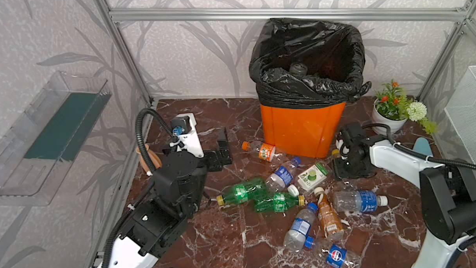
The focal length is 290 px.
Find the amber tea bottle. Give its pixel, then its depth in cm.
(326, 210), 85.9 cm
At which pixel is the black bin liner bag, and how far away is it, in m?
(301, 64), 1.038 m
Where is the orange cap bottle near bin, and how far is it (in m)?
(268, 152), 0.992 m
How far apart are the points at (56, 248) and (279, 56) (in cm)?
86.1
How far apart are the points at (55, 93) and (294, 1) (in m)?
0.743
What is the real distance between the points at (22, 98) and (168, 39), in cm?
50.3
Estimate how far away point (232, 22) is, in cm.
100.5
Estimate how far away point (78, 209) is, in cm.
84.2
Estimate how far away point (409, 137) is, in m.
1.094
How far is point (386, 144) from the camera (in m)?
0.681
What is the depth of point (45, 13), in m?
0.724
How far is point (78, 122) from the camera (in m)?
0.668
